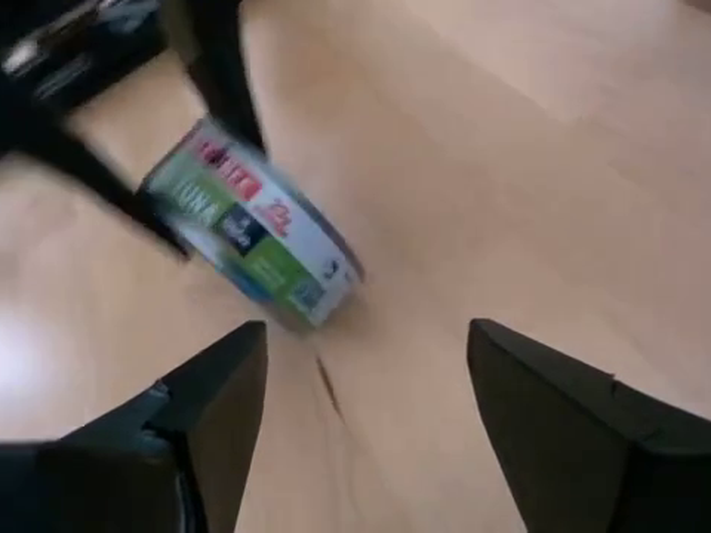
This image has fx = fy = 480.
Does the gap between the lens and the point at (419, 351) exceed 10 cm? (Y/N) Y.
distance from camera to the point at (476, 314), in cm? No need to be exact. 19 cm.
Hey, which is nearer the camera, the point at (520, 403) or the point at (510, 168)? The point at (520, 403).
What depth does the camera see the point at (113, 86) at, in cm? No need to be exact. 34 cm.
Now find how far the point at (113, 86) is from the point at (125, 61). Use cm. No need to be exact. 2 cm.
